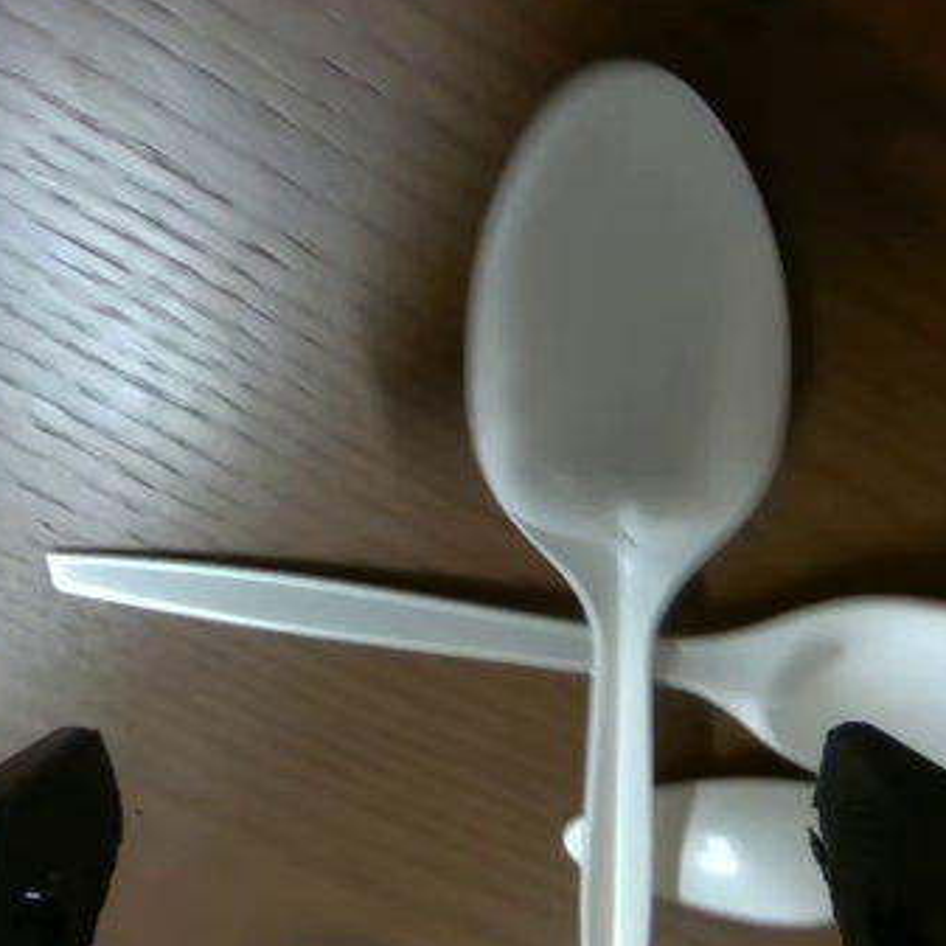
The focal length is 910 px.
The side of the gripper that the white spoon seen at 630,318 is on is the right.
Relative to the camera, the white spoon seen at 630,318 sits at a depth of 4.5 inches.
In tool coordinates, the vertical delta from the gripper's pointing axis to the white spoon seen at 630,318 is 1.6 inches up.
